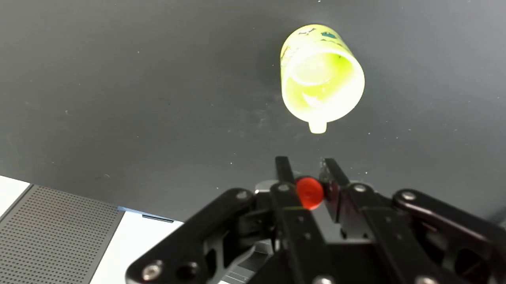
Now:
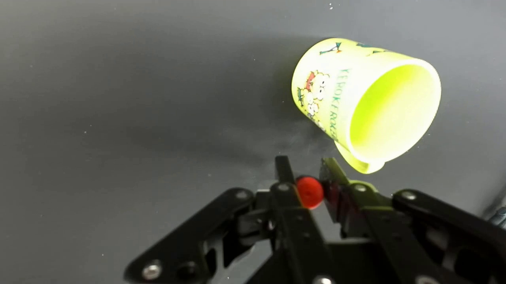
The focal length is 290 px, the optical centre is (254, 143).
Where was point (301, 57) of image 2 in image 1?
[290, 34]
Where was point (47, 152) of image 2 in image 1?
[114, 61]
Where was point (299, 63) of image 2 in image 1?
[287, 38]
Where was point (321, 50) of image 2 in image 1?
[300, 32]
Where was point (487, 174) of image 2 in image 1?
[479, 189]
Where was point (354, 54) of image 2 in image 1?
[311, 38]
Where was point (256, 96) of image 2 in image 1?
[252, 56]
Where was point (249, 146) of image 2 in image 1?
[243, 93]
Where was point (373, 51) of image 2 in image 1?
[322, 39]
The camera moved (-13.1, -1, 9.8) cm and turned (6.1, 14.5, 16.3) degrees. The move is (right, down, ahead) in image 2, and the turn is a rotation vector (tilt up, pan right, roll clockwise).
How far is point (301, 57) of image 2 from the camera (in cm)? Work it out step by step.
Same point in image 1: (290, 34)
Lens distortion: small
With the camera's turn undone = (290, 34) rotated by (-6.1, -14.5, -16.3) degrees = (190, 71)
Shift in x = 190 - 301 = -111 px
Pixels from centre = 190 - 254 = -64 px
Depth = (focal length * move right - pixels from centre * move ahead) / shift = (290 * (-13.1) - (-64) * 9.8) / (-111) = (-3799 - (-627.2)) / (-111) = -3171.8 / (-111) = 28.6 cm
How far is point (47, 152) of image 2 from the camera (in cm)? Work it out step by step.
Same point in image 1: (114, 61)
Lens distortion: small
With the camera's turn undone = (114, 61) rotated by (-6.1, -14.5, -16.3) degrees = (-4, 142)
Shift in x = -4 - 47 = -51 px
Pixels from centre = -4 - 254 = -258 px
Depth = (focal length * move right - pixels from centre * move ahead) / shift = (290 * (-13.1) - (-258) * 9.8) / (-51) = (-3799 - (-2528.4)) / (-51) = -1270.6 / (-51) = 24.9 cm
